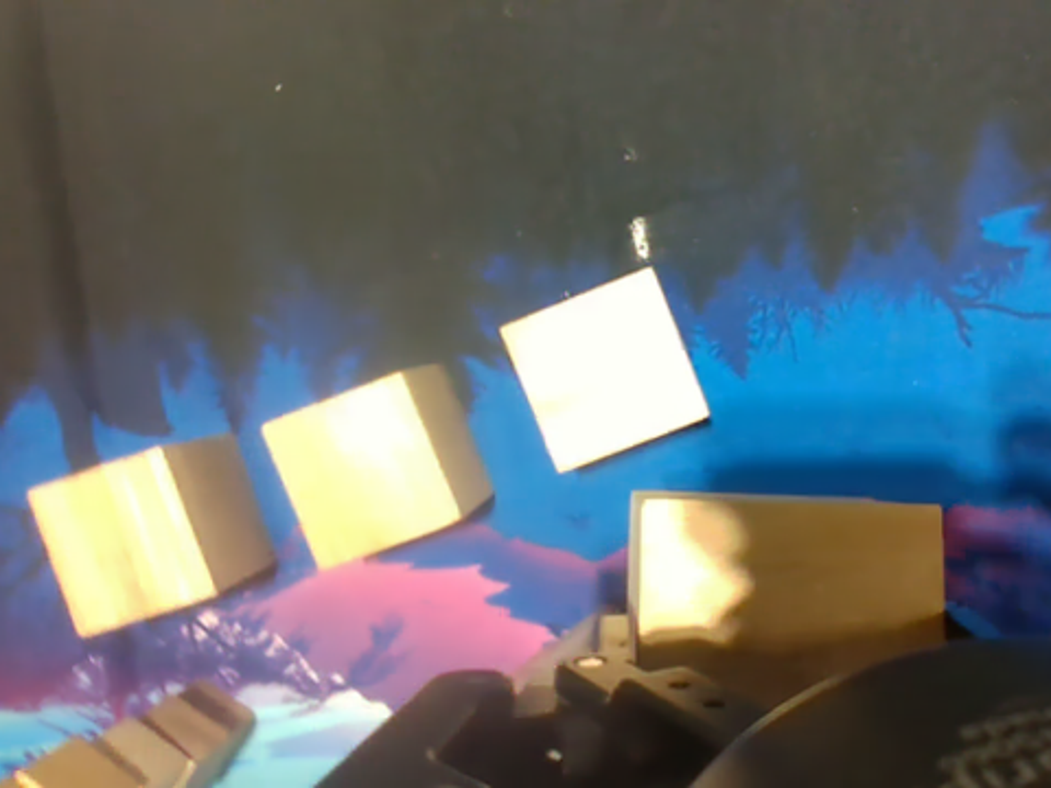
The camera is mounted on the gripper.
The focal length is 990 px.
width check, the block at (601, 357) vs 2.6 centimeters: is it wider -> yep
